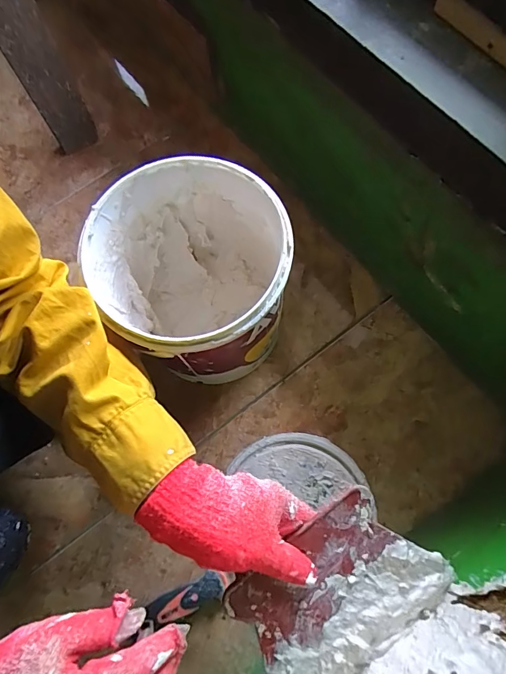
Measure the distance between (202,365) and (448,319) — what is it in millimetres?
291

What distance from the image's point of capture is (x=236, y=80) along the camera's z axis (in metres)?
0.53

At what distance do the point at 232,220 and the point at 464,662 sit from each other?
420 mm

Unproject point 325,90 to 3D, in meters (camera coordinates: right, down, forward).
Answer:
(0.076, -0.256, 0.416)

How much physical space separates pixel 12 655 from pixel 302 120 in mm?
543

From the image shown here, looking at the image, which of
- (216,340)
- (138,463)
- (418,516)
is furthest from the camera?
(418,516)

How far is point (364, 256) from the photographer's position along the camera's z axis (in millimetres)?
530

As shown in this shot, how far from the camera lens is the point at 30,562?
1.515 ft

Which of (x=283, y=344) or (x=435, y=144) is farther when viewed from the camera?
(x=283, y=344)

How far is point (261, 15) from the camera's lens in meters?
0.43

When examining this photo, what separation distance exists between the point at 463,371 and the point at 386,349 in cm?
9.4

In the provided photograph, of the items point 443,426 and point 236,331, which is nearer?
point 236,331

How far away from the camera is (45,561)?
449 millimetres

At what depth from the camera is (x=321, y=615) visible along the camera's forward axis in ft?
1.01

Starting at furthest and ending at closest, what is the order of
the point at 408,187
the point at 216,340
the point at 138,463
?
the point at 408,187
the point at 216,340
the point at 138,463

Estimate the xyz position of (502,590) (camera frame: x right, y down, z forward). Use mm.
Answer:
(179, 182, 288)

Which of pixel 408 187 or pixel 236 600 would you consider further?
pixel 408 187

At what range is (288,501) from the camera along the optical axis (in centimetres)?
30.2

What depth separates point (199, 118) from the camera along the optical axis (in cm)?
63.9

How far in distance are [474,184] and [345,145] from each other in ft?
0.49

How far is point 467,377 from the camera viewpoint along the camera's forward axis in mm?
486

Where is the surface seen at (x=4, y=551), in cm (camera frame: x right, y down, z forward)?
(-19.0, 16.5, 30.8)

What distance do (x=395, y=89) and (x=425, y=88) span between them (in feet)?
0.10
